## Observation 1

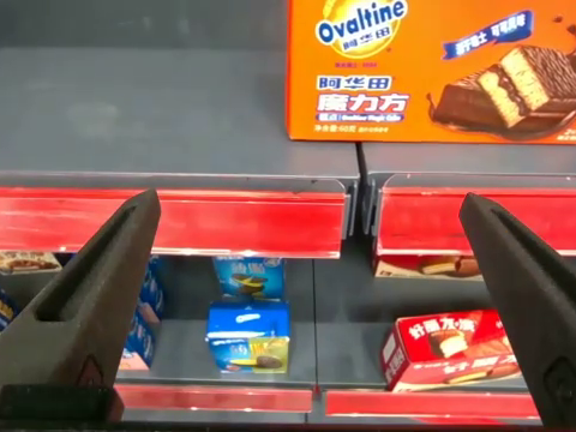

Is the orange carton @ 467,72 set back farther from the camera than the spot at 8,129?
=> no
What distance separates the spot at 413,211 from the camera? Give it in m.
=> 0.218
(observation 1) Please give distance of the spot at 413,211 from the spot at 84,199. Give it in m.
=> 0.184
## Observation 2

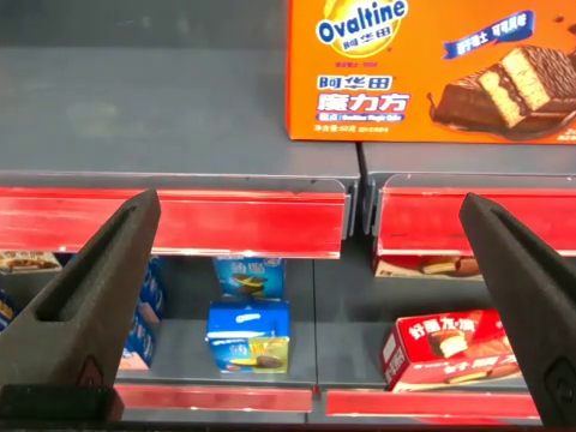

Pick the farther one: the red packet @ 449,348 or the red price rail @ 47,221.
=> red packet
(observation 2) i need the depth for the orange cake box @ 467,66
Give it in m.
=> 0.195
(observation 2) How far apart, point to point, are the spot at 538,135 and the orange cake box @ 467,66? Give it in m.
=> 0.068
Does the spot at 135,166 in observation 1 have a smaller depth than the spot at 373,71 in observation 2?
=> no
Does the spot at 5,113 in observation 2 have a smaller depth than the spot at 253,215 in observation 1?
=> no
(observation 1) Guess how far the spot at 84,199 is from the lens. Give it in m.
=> 0.220
